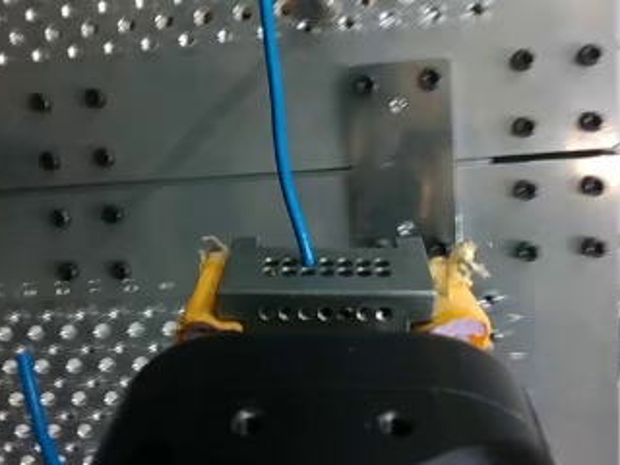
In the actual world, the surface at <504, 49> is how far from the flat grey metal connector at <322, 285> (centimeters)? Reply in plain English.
The distance is about 20.5 cm.
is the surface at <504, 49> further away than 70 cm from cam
no
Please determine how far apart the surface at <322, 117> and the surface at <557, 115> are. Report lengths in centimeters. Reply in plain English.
About 11.2 cm apart.
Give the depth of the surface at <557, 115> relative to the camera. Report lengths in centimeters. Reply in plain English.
About 27.4 cm.
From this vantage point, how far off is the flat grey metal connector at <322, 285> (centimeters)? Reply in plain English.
11.5 cm from the camera.
